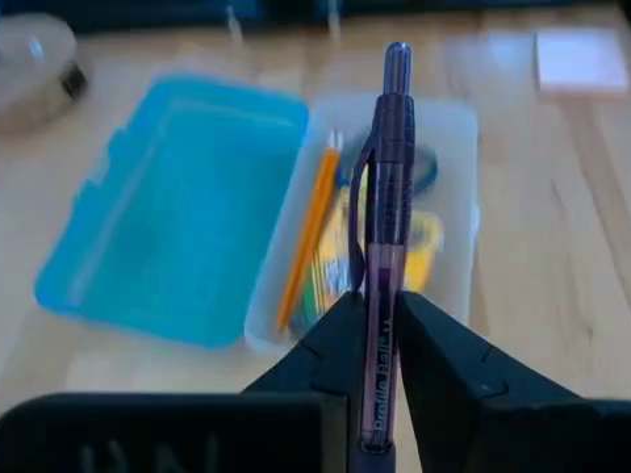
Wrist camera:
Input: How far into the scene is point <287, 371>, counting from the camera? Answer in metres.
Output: Around 0.066 m.
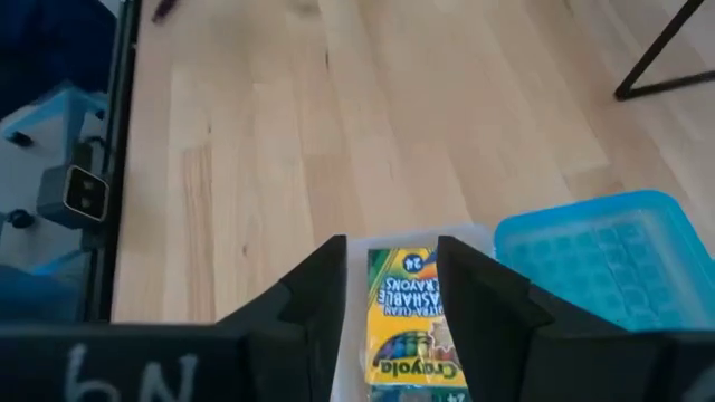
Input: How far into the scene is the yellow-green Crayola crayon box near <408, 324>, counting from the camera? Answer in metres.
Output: Around 0.256 m.
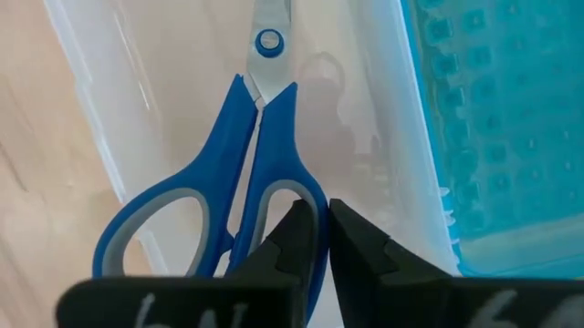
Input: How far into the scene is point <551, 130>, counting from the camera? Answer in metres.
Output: Around 0.145 m.
